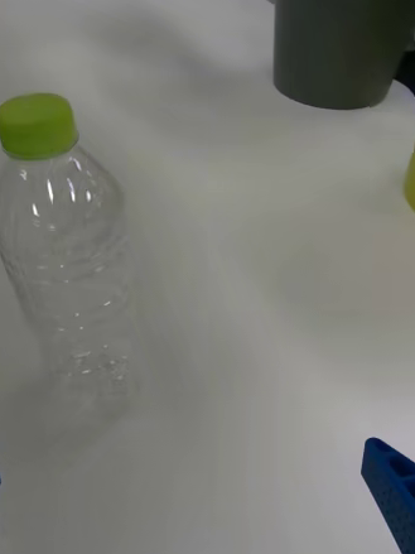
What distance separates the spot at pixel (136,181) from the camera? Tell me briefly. 52.6 cm from the camera.
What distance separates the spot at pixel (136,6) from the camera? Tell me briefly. 92.1 cm from the camera.
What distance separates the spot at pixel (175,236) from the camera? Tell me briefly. 46.2 cm from the camera.
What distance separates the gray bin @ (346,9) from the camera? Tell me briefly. 56.5 cm from the camera.
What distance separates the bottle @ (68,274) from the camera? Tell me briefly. 23.0 cm from the camera.
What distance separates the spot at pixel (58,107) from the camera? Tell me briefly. 19.9 cm from the camera.
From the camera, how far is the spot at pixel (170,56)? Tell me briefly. 76.5 cm or so.
